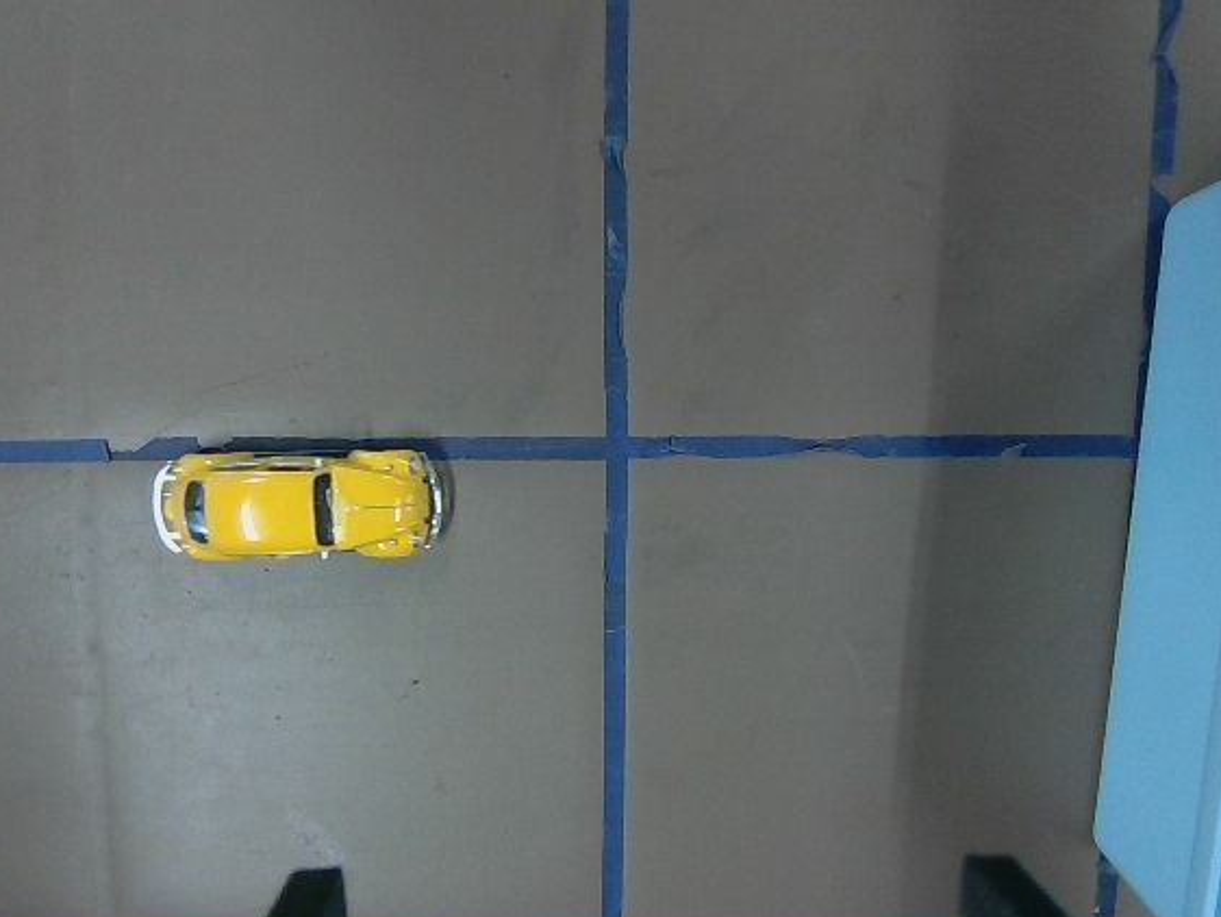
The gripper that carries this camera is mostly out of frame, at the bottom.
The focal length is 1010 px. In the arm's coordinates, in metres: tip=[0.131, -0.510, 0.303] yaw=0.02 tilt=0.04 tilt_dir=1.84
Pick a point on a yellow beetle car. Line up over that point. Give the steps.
Yellow beetle car: pixel (222, 505)
Where the gripper would land: (606, 599)
Gap right in the picture ≈ -0.157 m
Gap up in the picture ≈ 0.050 m
Picture right, in the arm's axes = (cos(yaw), sin(yaw)) = (cos(0.02), sin(0.02)) = (1.000, 0.020)
Picture up, in the arm's axes = (-sin(yaw), cos(yaw)) = (-0.020, 1.000)
Move = gap right * picture right + gap up * picture up = -0.157 * (1.000, 0.020) + 0.050 * (-0.020, 1.000) = (-0.158, 0.047) m
Target = tip + move = (0.131, -0.510) + (-0.158, 0.047) = (-0.027, -0.463) m
Length of the move = sqrt((-0.158)^2 + 0.047^2) = 0.165 m
Lined up already (within 0.02 m)? 0.165 >= 0.02, so no
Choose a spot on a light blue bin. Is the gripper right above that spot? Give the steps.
Light blue bin: pixel (1178, 826)
Where the gripper would land: (606, 599)
Gap right in the picture ≈ 0.222 m
Gap up in the picture ≈ -0.084 m
Picture right, in the arm's axes = (cos(yaw), sin(yaw)) = (cos(0.02), sin(0.02)) = (1.000, 0.020)
Picture up, in the arm's axes = (-sin(yaw), cos(yaw)) = (-0.020, 1.000)
Move = gap right * picture right + gap up * picture up = 0.222 * (1.000, 0.020) + (-0.084) * (-0.020, 1.000) = (0.224, -0.080) m
Target = tip + move = (0.131, -0.510) + (0.224, -0.080) = (0.355, -0.590) m
Length of the move = sqrt(0.224^2 + (-0.080)^2) = 0.238 m
Lined up (within 0.02 m)? 0.238 >= 0.02, so no
